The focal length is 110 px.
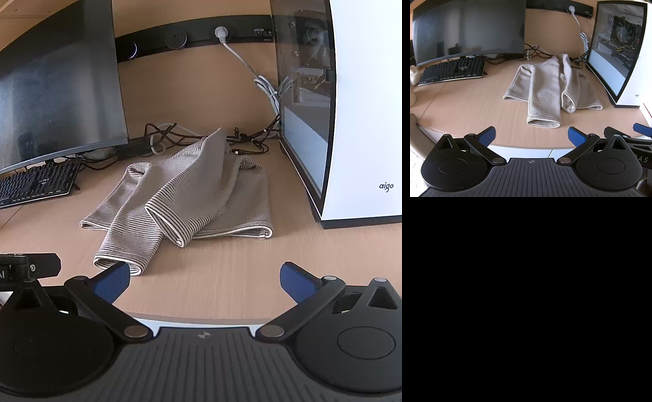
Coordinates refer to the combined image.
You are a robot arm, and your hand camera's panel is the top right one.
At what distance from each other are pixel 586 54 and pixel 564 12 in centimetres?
26.9

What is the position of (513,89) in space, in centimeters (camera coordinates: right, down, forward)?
(-6.4, -3.2, 39.5)

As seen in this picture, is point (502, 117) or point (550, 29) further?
point (550, 29)

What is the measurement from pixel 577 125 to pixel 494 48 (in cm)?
47.3

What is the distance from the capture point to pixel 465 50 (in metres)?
0.456

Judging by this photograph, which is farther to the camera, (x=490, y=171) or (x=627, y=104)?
(x=627, y=104)

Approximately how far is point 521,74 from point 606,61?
0.378 meters

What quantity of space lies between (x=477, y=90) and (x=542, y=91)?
0.248 metres

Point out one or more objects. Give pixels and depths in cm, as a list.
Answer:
- striped garment [546, 84]: 39.4 cm

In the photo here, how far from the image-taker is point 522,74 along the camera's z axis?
464 mm

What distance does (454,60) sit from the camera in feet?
1.675

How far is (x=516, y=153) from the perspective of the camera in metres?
0.275

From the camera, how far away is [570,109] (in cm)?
33.4

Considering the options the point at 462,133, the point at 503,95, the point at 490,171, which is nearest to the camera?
the point at 490,171

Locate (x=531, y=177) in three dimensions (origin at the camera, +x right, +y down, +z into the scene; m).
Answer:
(0.000, 0.041, 0.048)

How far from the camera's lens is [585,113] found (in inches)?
13.70

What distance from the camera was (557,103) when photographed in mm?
337

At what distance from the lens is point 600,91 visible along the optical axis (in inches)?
17.16
